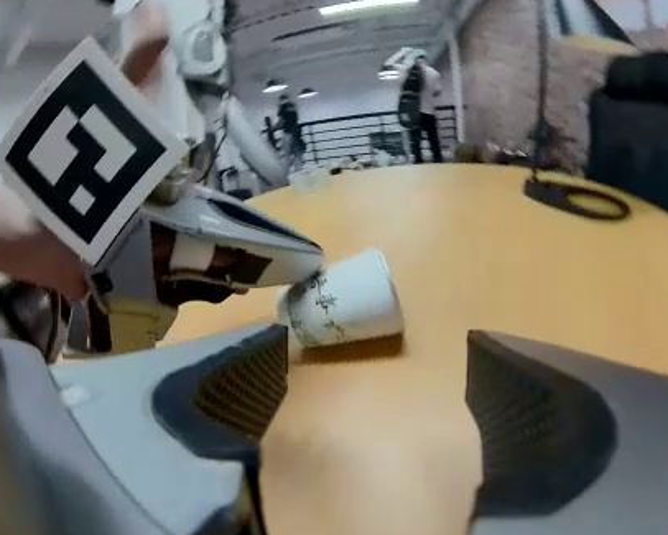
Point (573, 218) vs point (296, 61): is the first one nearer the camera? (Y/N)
Y

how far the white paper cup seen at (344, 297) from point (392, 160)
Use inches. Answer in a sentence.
The distance separating the white paper cup seen at (344, 297) and point (392, 160) is roughly 174.3in.

